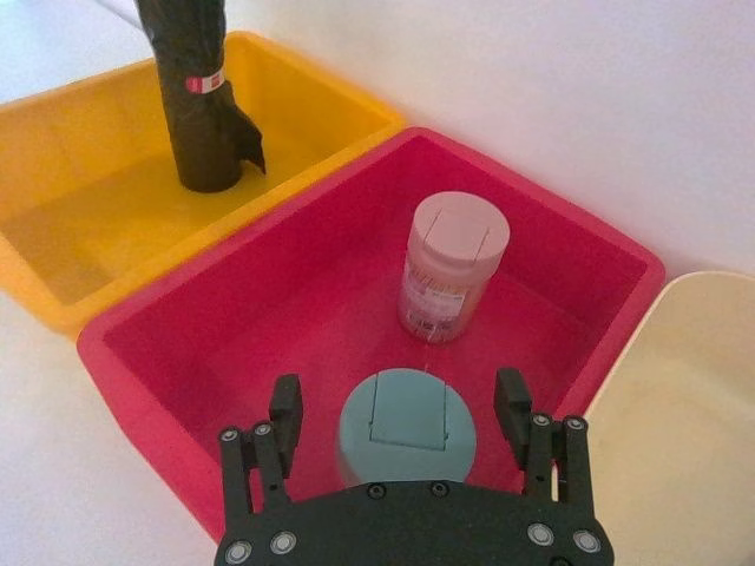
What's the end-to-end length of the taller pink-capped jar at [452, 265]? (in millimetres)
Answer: 88 millimeters
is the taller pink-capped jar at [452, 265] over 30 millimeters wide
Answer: Yes
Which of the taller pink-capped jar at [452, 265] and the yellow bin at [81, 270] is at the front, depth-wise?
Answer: The taller pink-capped jar
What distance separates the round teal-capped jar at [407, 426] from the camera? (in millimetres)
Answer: 164 millimeters
